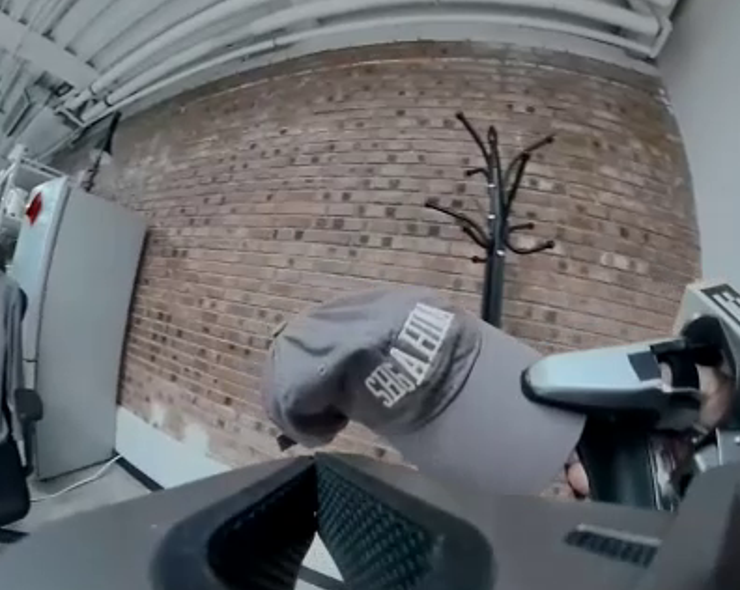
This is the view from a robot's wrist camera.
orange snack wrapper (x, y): orange snack wrapper not found
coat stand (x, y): (496, 277)
